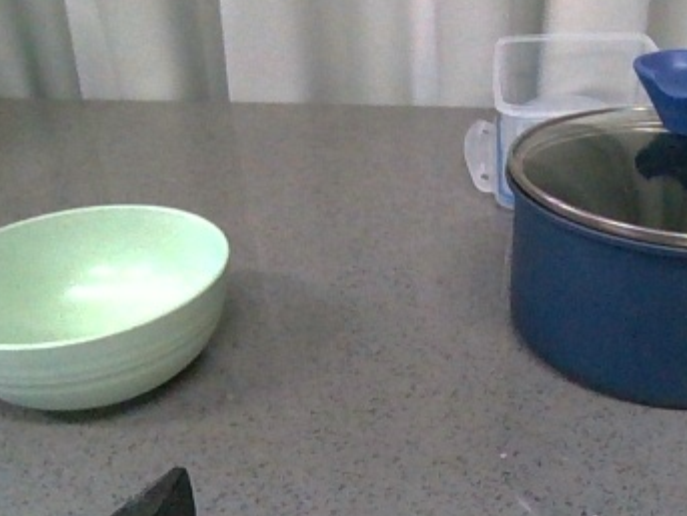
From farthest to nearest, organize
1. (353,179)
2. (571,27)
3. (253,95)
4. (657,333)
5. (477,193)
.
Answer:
(253,95), (571,27), (353,179), (477,193), (657,333)

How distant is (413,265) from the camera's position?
486 millimetres

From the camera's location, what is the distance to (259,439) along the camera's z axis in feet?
1.137

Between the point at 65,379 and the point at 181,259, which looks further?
the point at 181,259

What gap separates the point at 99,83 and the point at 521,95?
1.377ft

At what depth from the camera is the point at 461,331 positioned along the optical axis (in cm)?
41.4

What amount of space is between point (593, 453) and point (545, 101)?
18.68 inches

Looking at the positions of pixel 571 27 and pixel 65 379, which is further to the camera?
pixel 571 27

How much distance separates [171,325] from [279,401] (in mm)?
62

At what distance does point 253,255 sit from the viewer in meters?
0.510

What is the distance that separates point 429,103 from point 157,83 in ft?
0.891

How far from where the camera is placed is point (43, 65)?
0.859m

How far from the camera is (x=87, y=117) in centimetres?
78.3

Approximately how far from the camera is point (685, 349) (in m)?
0.323

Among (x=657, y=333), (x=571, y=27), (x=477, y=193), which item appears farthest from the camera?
(x=571, y=27)

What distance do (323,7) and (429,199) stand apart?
0.290 m

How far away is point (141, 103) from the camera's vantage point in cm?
81.4

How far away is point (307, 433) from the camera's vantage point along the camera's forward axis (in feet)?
1.143

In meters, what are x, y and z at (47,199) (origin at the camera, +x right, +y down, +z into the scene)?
(-0.214, -0.042, 0.615)

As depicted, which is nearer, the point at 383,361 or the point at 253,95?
the point at 383,361

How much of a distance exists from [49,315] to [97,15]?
46.7 centimetres

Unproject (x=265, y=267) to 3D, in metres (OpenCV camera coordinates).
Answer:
(-0.046, 0.006, 0.494)

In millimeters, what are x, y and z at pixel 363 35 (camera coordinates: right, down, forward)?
(21, -212, 779)
